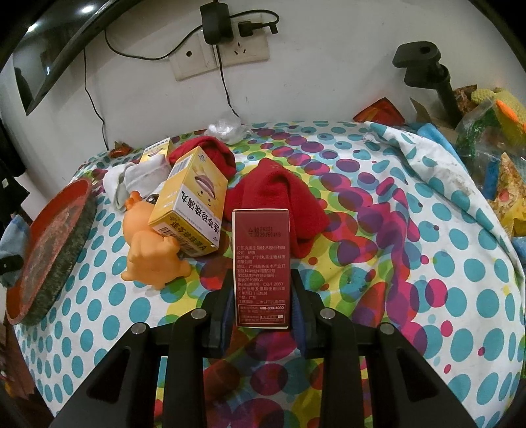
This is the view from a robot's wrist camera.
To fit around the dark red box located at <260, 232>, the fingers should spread 2.7 cm.
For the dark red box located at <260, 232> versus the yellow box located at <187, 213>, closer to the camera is the dark red box.
